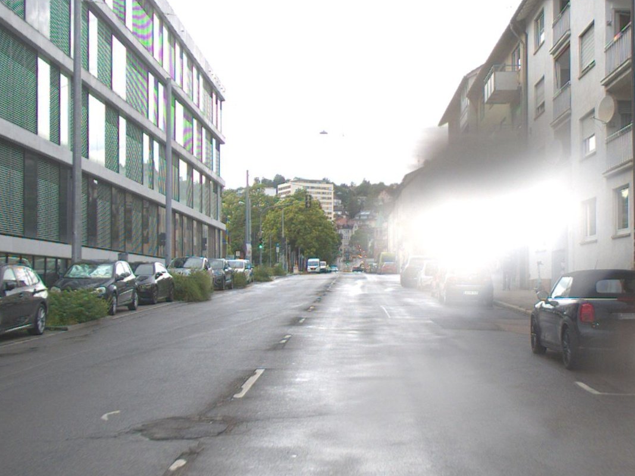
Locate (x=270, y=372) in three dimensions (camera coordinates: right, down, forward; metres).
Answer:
(-0.62, 1.71, 12.85)

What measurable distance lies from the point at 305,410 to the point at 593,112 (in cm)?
2460

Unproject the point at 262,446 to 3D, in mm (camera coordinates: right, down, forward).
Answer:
(-445, 1624, 7867)

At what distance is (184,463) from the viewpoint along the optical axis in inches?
284

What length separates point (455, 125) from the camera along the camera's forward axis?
7391 cm

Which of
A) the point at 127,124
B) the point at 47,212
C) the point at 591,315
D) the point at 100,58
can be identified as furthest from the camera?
the point at 127,124

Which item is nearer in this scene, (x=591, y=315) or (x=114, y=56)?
(x=591, y=315)

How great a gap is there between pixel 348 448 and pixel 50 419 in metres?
3.26

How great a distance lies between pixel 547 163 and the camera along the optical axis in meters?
38.9

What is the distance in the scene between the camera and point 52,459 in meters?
7.61

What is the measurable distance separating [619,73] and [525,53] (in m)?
16.2

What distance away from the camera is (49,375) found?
1299 centimetres

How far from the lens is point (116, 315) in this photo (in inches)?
1060

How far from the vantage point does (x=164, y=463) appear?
7163 millimetres

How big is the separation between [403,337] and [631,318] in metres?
5.68

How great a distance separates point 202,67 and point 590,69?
44.5 metres

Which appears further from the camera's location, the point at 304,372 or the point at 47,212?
the point at 47,212

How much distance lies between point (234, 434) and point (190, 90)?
2441 inches

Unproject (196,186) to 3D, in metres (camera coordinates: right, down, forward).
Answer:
(-8.73, -3.54, 70.35)

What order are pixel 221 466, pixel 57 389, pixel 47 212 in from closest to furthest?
pixel 221 466 → pixel 57 389 → pixel 47 212

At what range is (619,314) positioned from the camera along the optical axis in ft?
44.0

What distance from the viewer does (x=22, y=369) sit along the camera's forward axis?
45.8 feet

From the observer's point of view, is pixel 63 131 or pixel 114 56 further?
pixel 114 56
